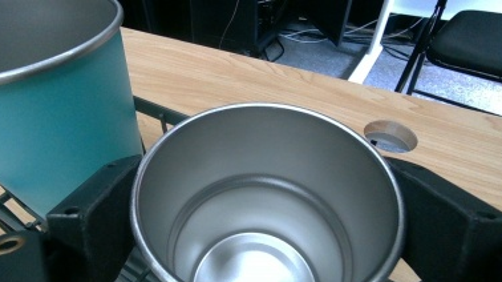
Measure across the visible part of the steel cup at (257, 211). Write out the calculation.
True size ~ 7.2 cm
Endpoints: (130, 211), (404, 211)
Apparent size = 404 - 130 = 274 px
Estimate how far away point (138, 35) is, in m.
0.493
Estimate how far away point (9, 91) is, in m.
0.083
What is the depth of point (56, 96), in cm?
9.2
